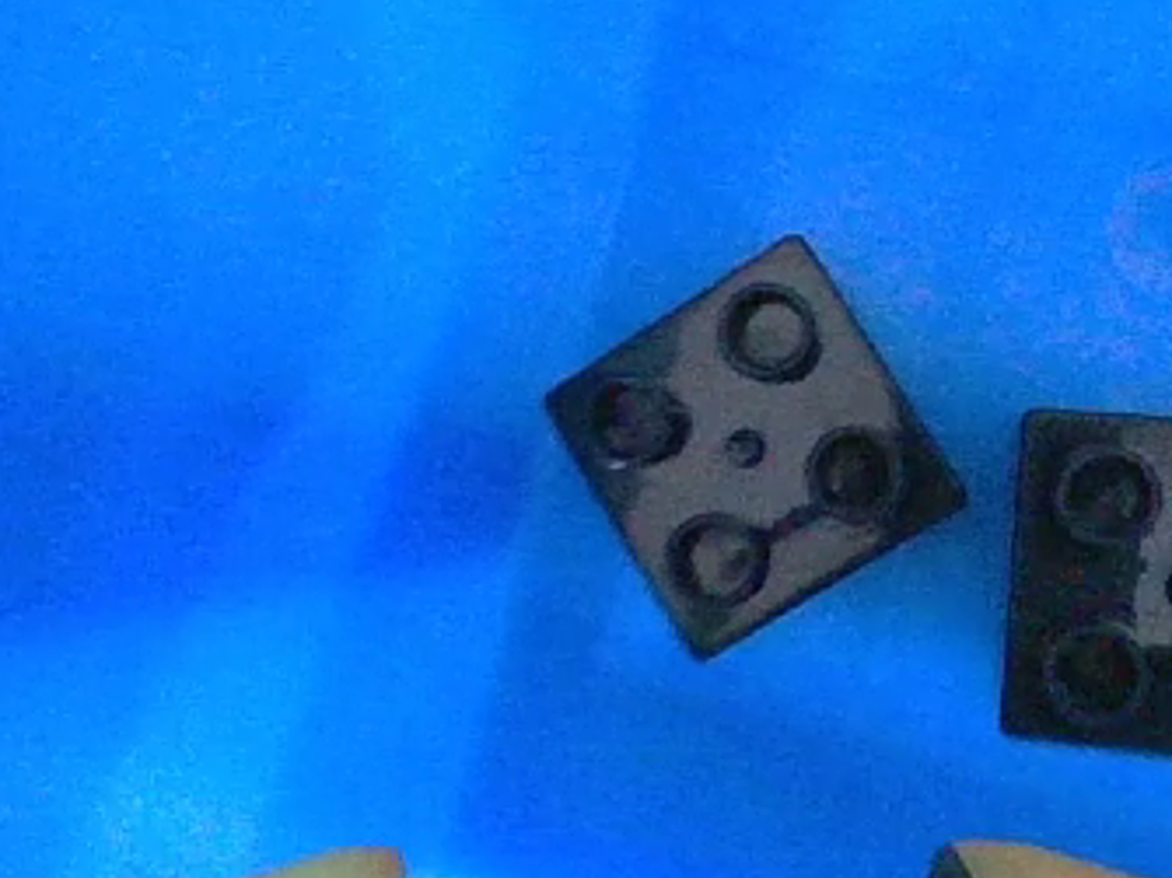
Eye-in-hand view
How much is the distance from the tiny black cube seen at [753, 452] to the blue bin seen at [232, 5]? No need to be exact.

90 mm

What's the grasp width for the tiny black cube seen at [753, 452]? No need to be exact.

31 mm

I want to know how far the blue bin is from the camera. No need to be exact.

171 mm

Work out how far the tiny black cube seen at [753, 452] is from the camera's viewpoint. No need to be exact.

136 mm

